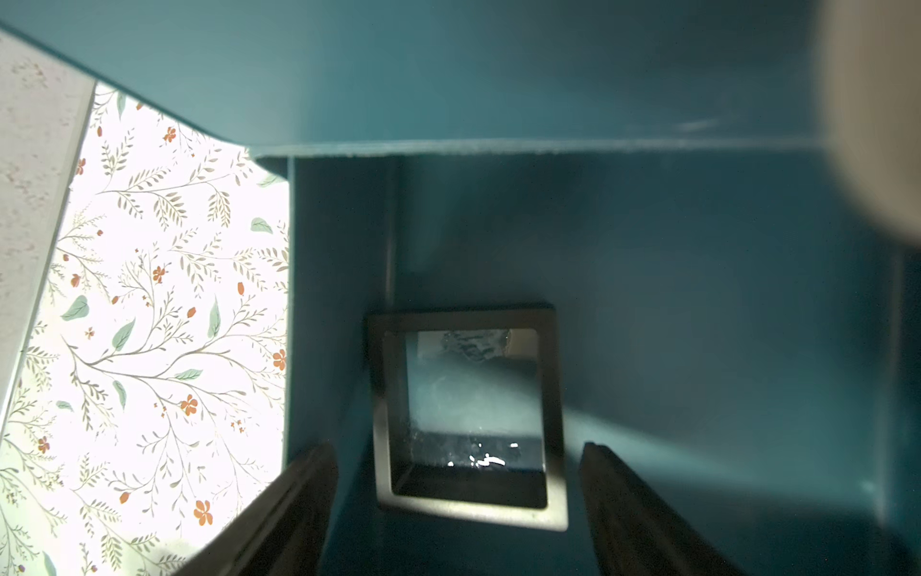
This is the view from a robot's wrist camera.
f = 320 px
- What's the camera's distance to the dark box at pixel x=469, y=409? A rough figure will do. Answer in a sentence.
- The dark box at pixel x=469, y=409 sits about 5in away.
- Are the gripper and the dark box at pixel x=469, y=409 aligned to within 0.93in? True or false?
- true
